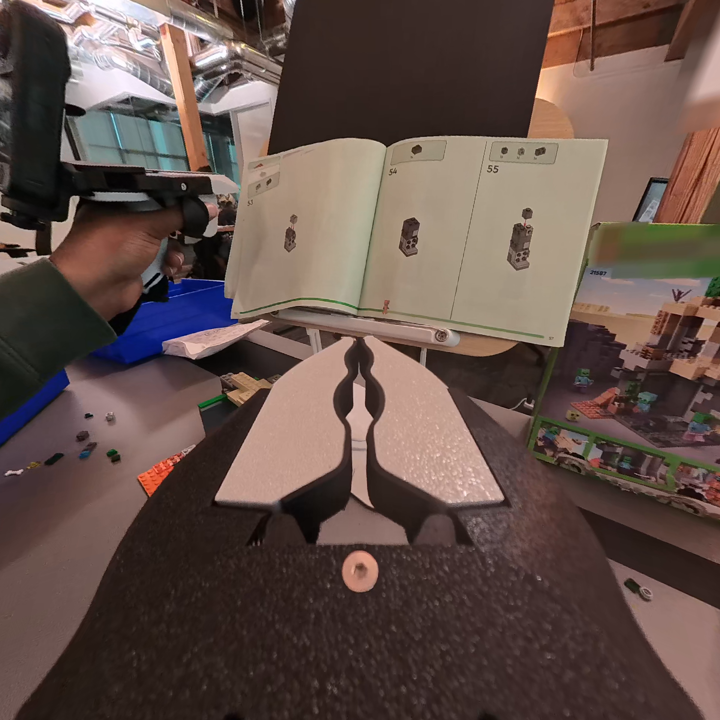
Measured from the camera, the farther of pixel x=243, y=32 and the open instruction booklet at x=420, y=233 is pixel x=243, y=32.
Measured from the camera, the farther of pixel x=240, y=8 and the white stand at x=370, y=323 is pixel x=240, y=8.
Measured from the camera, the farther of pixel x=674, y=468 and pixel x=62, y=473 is pixel x=62, y=473.
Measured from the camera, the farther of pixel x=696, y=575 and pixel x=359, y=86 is pixel x=359, y=86.
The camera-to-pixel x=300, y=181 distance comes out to 13 in.
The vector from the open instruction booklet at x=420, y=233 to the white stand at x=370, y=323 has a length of 4 in.
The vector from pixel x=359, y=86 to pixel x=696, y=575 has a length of 22 in.
